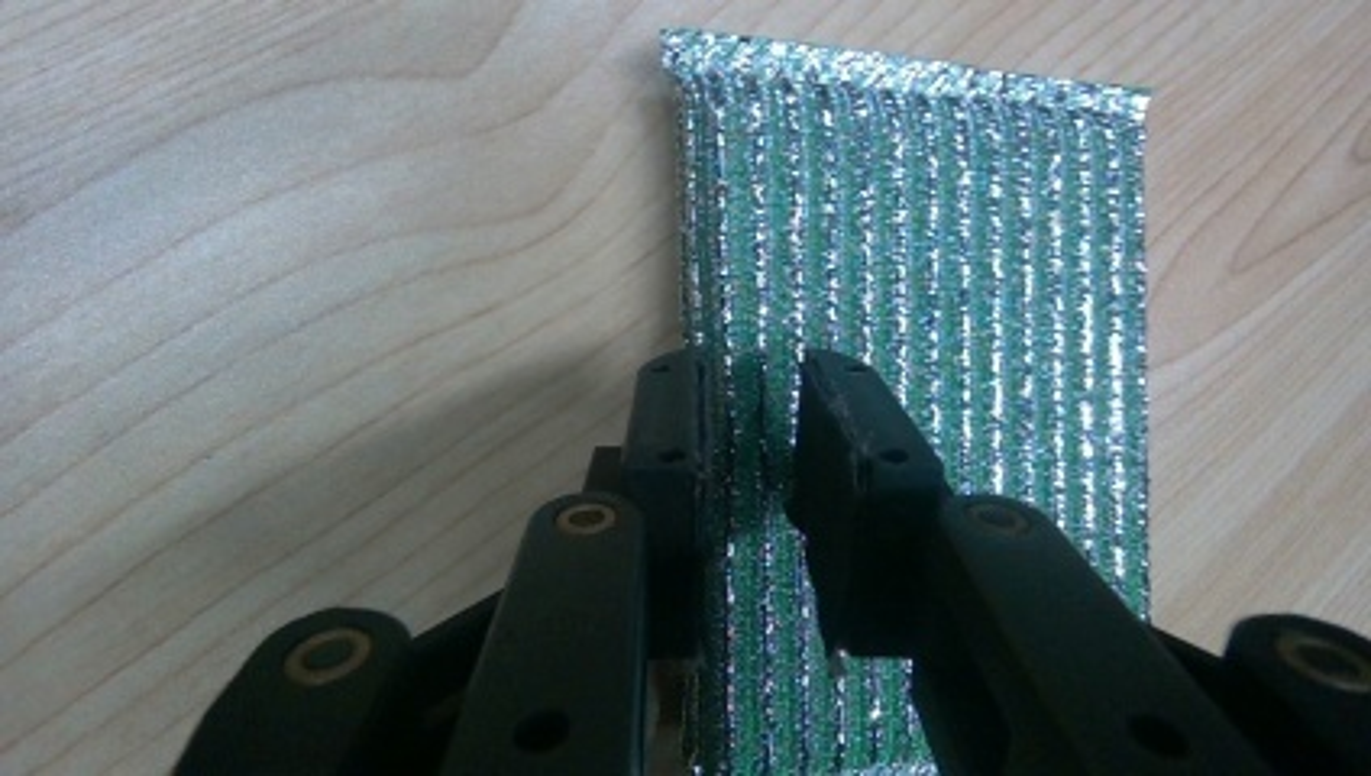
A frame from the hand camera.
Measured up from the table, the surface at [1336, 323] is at 0.0 cm.
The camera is 11.9 cm above the table.
